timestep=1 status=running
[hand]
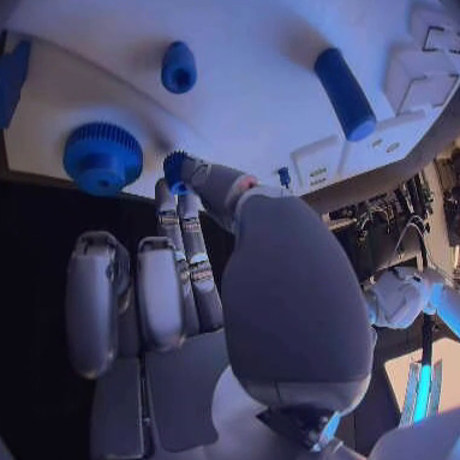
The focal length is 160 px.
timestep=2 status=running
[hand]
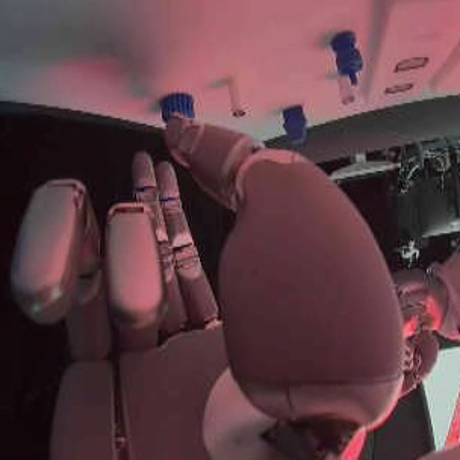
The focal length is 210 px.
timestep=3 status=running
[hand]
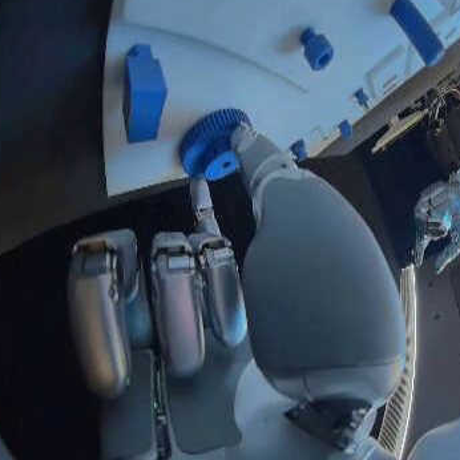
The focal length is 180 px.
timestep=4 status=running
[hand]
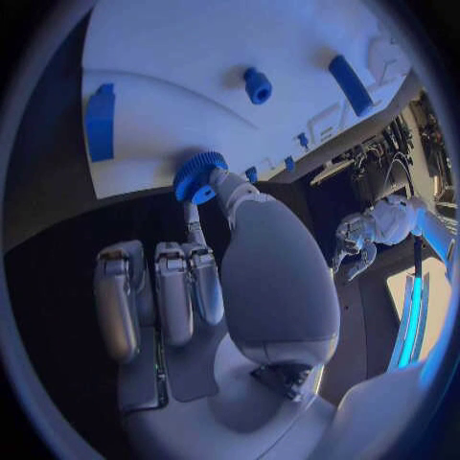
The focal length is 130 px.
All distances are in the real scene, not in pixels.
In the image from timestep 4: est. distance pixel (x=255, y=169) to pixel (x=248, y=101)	162 mm
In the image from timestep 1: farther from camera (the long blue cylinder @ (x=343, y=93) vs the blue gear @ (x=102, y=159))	The blue gear
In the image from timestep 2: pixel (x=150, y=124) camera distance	143 mm
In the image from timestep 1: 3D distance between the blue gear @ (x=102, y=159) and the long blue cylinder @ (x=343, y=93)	136 mm
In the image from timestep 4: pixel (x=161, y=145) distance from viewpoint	89 mm
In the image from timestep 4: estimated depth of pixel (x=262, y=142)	155 mm
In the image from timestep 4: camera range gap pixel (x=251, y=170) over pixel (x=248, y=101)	150 mm
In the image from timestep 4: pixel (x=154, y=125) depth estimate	68 mm
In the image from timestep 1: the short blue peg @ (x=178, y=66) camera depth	42 mm
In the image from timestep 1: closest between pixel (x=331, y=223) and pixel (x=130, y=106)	Pixel (x=130, y=106)
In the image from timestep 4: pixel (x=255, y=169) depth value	229 mm
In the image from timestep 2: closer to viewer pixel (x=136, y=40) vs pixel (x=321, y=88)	Pixel (x=136, y=40)
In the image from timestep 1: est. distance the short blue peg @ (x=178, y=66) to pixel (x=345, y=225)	1766 mm
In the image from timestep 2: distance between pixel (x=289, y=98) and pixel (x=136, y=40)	121 mm
